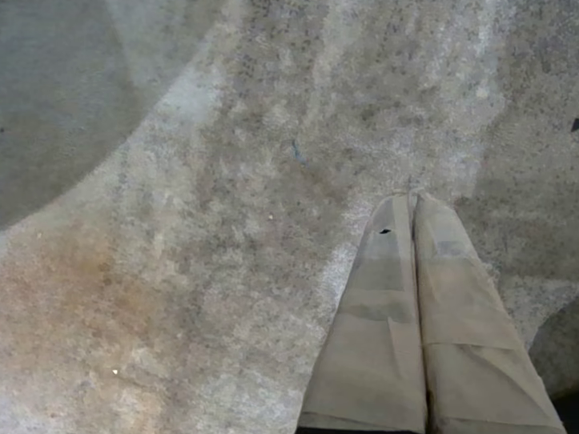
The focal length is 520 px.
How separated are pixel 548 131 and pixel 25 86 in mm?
475

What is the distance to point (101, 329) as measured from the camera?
1.846 feet

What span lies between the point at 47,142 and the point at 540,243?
0.472 metres

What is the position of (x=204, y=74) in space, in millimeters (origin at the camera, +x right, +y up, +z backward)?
(-73, 125, -479)

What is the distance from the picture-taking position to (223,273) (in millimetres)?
522

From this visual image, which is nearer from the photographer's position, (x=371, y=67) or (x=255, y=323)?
(x=371, y=67)

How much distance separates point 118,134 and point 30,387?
0.995ft

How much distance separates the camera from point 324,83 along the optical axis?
1.517ft

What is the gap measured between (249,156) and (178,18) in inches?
5.19

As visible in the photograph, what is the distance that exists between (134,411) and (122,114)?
316 millimetres

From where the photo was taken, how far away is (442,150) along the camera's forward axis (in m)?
0.457

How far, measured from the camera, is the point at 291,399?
1.785 feet

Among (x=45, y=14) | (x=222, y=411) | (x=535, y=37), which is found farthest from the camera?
(x=222, y=411)

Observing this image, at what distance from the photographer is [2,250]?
561mm

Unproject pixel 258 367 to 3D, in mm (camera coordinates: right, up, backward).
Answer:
(-31, -157, -542)

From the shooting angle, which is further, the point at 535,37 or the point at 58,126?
the point at 58,126

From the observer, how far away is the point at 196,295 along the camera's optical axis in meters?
0.533

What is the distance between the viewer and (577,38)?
0.414 meters

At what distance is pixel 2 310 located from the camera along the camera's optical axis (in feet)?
1.899

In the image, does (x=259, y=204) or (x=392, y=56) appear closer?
(x=392, y=56)

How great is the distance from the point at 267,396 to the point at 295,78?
0.324 m

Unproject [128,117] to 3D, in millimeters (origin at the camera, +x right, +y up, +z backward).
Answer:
(-144, 90, -501)

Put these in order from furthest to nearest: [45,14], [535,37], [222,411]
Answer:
[222,411] > [45,14] > [535,37]
